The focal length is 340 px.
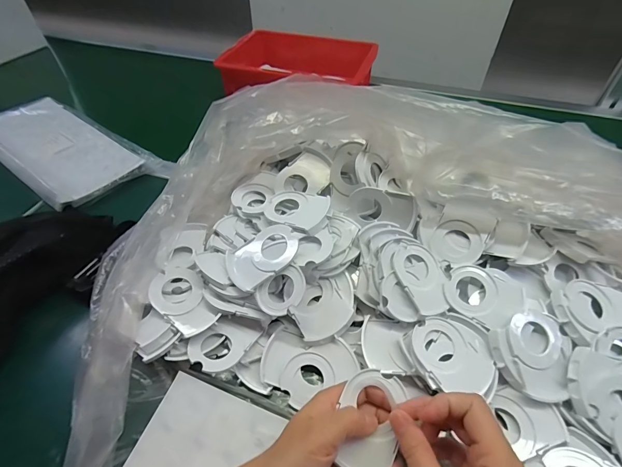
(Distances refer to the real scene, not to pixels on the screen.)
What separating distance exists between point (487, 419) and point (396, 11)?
1.100m

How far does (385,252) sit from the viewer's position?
1.196 ft

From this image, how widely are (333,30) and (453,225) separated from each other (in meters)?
0.946

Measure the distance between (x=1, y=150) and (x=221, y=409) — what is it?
1.892ft

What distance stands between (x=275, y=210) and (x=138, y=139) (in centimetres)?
133.2

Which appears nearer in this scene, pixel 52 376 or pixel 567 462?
pixel 567 462

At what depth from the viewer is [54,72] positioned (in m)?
0.990

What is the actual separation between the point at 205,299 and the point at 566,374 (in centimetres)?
35.1

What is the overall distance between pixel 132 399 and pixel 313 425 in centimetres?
18.7

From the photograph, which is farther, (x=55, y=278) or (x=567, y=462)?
(x=55, y=278)

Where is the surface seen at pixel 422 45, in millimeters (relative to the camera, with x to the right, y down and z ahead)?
(339, -568, 1045)

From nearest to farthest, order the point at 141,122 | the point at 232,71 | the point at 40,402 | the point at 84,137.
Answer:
the point at 40,402, the point at 84,137, the point at 232,71, the point at 141,122

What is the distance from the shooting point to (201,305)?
0.358m

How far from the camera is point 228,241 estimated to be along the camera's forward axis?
389mm

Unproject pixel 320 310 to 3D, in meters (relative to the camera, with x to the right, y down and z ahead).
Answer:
(0.009, 0.080, 0.359)

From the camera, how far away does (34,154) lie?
57.4 centimetres

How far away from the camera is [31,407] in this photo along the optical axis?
14.44 inches

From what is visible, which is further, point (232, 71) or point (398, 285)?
point (232, 71)

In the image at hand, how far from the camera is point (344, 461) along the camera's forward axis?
262mm

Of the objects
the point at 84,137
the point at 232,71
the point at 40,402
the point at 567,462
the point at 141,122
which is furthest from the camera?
the point at 141,122

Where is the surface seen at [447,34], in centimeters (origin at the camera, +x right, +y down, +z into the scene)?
(39.7, -57.9, 100.4)

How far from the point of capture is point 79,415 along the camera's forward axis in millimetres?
297

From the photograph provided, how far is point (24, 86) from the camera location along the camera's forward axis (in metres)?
0.907
